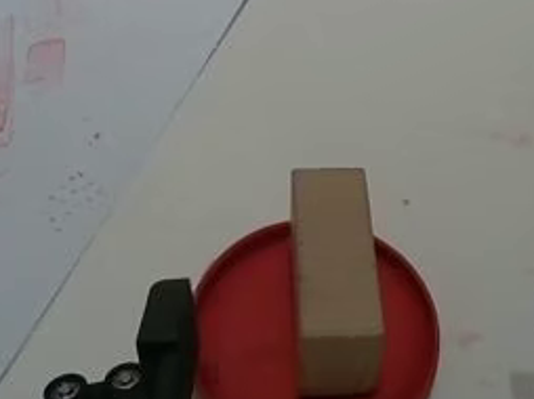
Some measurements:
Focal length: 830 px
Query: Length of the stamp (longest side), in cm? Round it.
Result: 6
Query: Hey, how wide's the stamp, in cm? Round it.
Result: 2
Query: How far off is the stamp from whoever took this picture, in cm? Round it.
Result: 20
